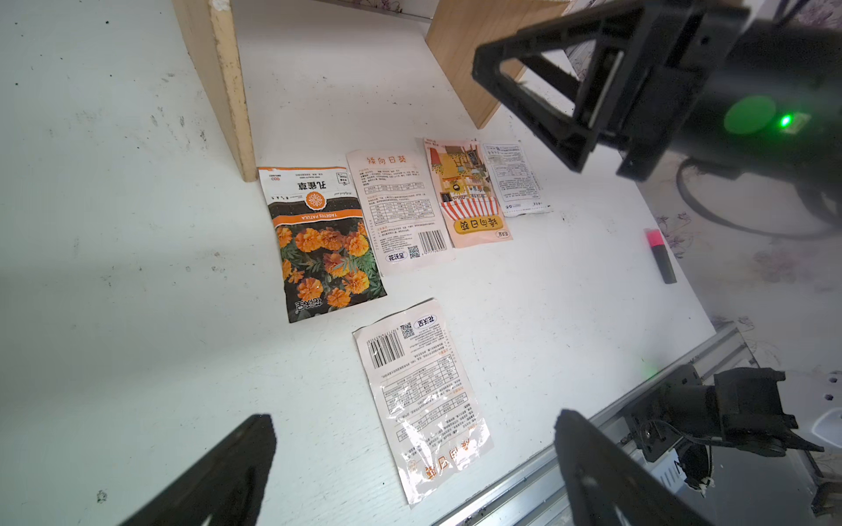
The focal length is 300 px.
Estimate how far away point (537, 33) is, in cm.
14.4
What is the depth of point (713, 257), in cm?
64.1
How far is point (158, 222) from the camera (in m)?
0.30
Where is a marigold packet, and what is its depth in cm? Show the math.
Location: (329, 265)
Endpoints: (309, 168), (337, 308)
Apparent span = sqrt((337 - 309)^2 + (308 - 168)^2) = 143 px
Actual span: about 17.2 cm
Depth = focal length * actual span / apparent span = 300 * 17.2 / 143 = 36.1 cm
